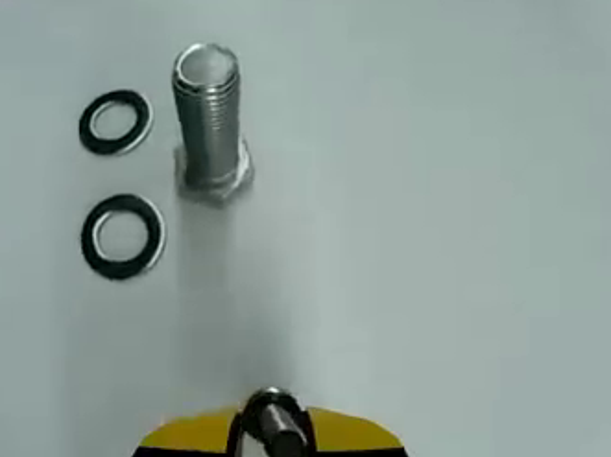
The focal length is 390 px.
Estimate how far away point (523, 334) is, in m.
0.15
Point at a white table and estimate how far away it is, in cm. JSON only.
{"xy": [467, 164], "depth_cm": 17.4}
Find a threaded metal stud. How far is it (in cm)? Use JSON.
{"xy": [209, 139], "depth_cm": 12.1}
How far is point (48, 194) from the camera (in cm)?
15.9
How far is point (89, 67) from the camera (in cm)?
18.1
